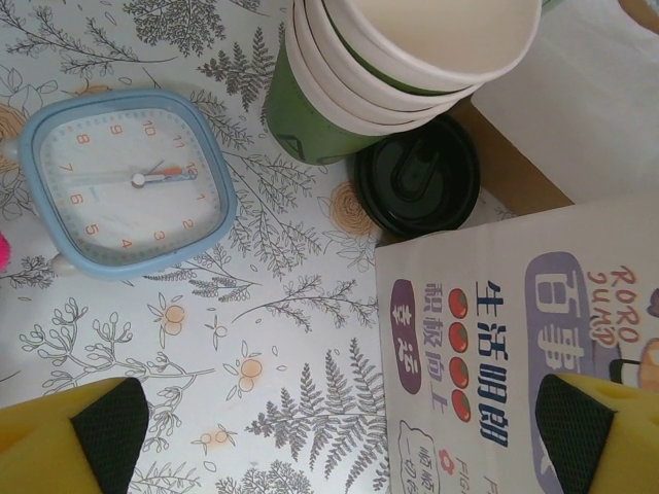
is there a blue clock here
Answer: yes
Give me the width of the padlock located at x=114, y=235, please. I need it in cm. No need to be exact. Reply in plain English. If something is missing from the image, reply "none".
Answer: none
